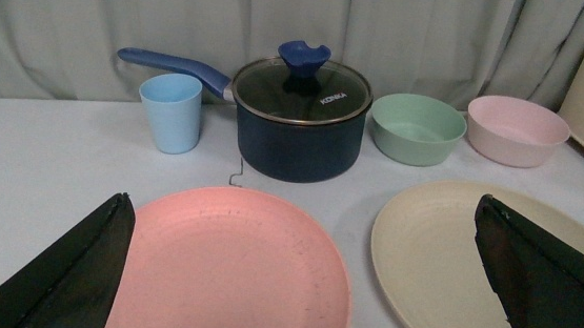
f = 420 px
TCP lateral offset to the pink plate at (226,277) ... Left by 3.7 centimetres.
TCP to the pink plate at (226,277) along tool axis ... 17.7 centimetres.
